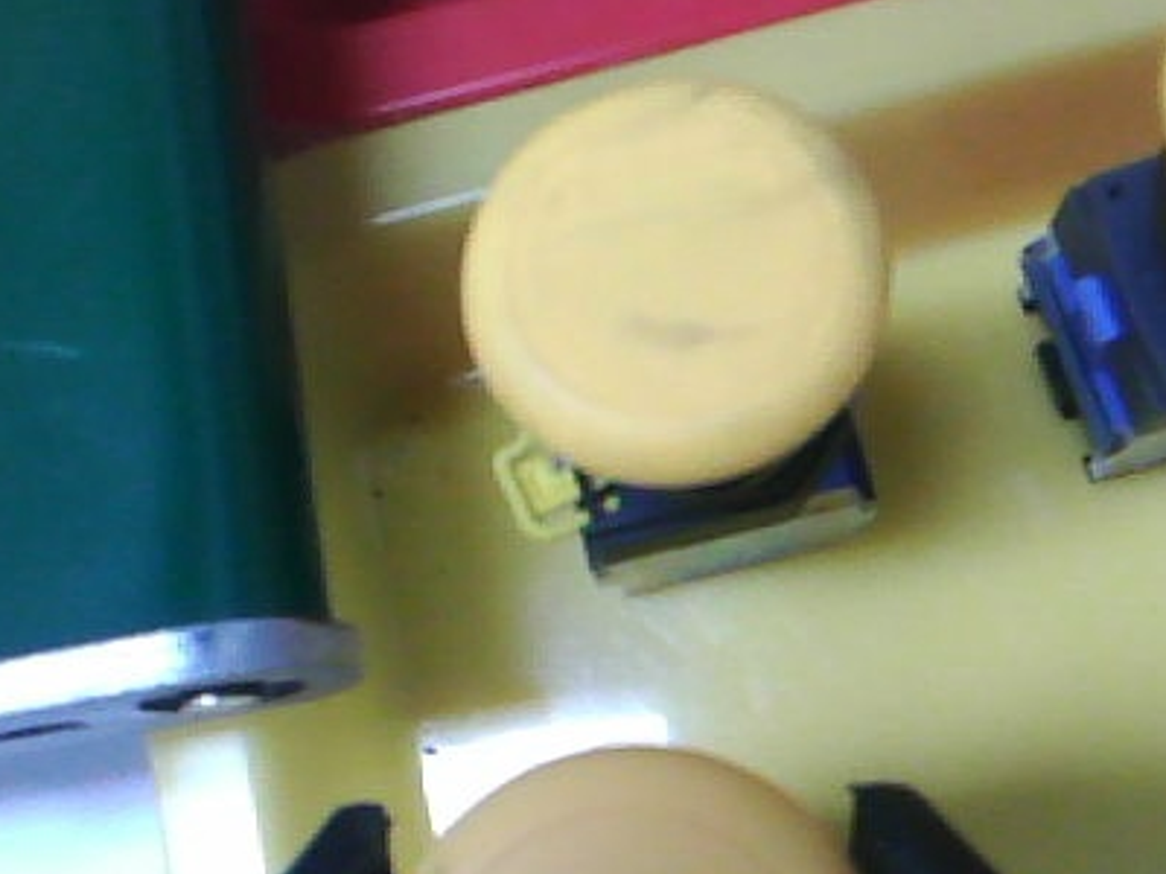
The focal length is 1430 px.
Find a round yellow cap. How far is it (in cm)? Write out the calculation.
Pixel: (674, 257)
Edge pixels: (464, 284), (887, 284)
Size in pixels = 887 - 464 = 423 px
Actual size ~ 3.7 cm
Distance from the camera = focal length * actual size / size in pixels = 1430 * 3.7 / 423 = 12.5 cm
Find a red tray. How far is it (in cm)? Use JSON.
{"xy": [534, 10], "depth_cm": 18.6}
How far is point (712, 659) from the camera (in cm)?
19.4
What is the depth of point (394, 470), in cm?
20.4
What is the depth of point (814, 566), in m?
0.196
